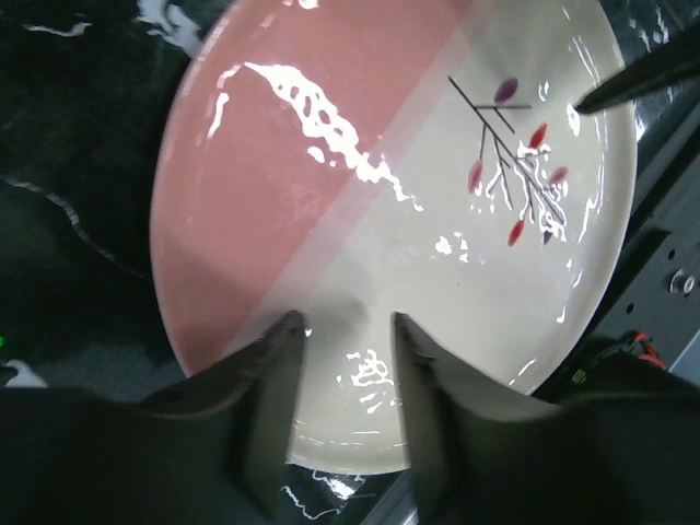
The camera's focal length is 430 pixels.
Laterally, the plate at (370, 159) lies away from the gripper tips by 0.3 inches to the right.
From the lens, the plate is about 5.8 inches away.
